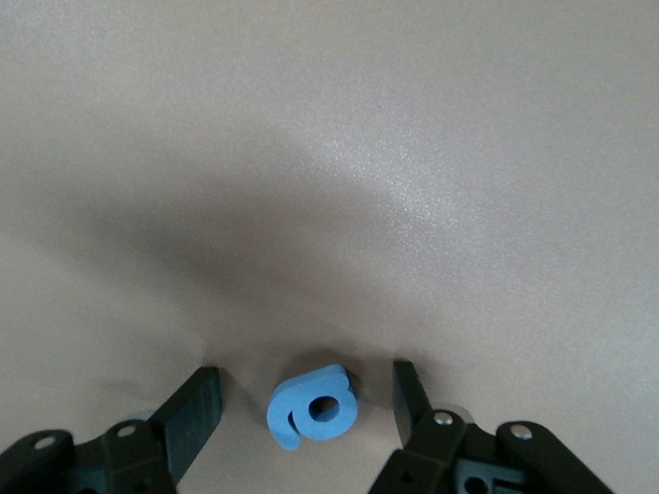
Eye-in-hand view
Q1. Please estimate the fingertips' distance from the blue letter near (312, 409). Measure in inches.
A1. 0.8

